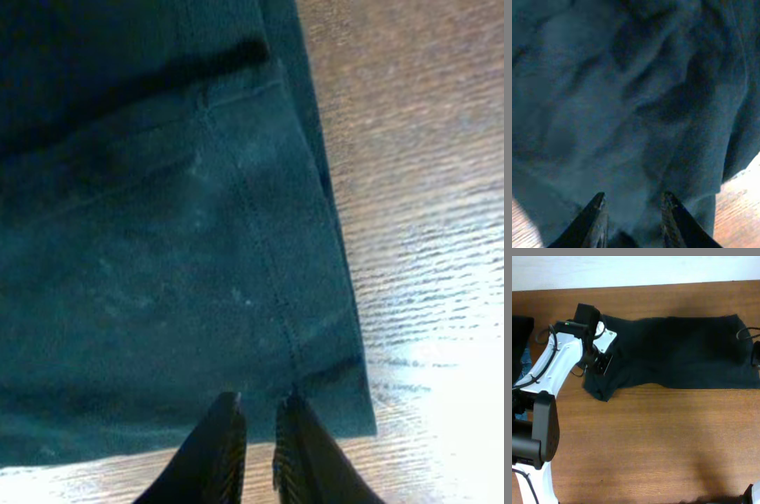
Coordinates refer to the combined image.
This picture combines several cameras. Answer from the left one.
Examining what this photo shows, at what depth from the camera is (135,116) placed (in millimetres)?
147

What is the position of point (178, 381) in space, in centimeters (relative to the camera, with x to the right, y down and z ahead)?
(-2.8, 5.0, 17.7)

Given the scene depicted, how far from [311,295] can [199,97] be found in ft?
0.25

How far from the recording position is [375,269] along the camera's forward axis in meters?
0.15

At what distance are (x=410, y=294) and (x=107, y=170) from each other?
111 millimetres

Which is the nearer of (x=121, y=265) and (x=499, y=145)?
(x=499, y=145)

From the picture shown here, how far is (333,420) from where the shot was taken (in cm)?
17.1

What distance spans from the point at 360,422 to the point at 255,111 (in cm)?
11.8

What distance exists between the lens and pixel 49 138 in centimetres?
15.3

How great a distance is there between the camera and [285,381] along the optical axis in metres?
0.17

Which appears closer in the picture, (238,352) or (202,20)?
(202,20)

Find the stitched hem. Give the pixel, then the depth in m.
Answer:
(285, 252), 0.155 m

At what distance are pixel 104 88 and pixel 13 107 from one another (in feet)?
0.11

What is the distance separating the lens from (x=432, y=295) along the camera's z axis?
0.501 ft

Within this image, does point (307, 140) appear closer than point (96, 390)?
Yes

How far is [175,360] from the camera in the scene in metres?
0.17

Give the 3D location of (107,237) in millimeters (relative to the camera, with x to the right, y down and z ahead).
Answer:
(-50, -5, 159)

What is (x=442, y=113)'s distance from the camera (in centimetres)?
13.5
